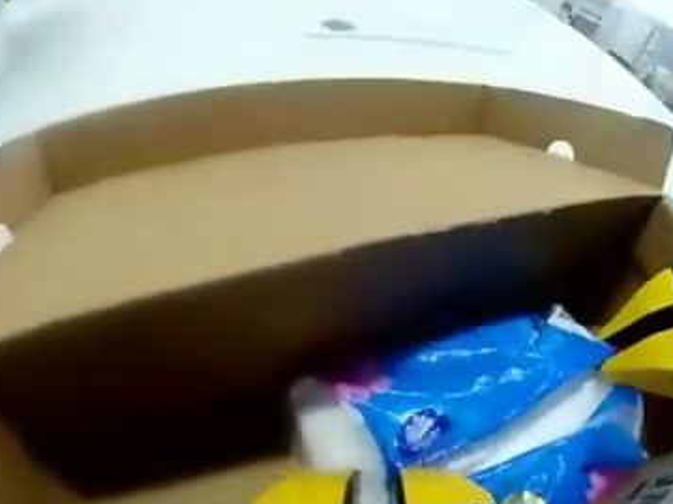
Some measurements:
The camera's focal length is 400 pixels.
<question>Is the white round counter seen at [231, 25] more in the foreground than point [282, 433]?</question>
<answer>no</answer>
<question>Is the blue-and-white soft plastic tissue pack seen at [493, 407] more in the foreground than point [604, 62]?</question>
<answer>yes</answer>
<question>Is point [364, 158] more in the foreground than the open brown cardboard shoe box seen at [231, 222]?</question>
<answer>no</answer>
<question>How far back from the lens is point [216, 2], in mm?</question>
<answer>About 435 mm.</answer>
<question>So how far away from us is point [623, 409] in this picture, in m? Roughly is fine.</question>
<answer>Roughly 0.12 m from the viewpoint.</answer>
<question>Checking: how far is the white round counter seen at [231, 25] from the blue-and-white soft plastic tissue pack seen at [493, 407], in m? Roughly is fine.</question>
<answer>0.44 m or so.</answer>
